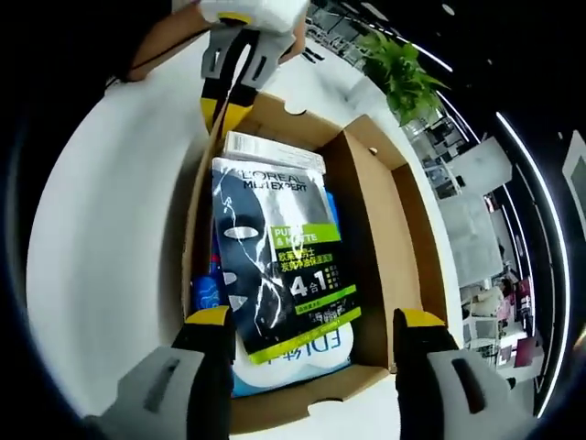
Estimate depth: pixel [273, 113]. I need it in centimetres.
approximately 20.3 centimetres
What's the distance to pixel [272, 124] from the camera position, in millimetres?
approximately 217 millimetres
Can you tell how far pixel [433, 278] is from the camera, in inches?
approximately 9.5 inches
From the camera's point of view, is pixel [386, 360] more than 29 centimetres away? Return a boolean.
false
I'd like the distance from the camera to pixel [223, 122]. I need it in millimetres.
approximately 168 millimetres
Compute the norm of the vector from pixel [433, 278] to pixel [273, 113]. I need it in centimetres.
approximately 32.5 centimetres
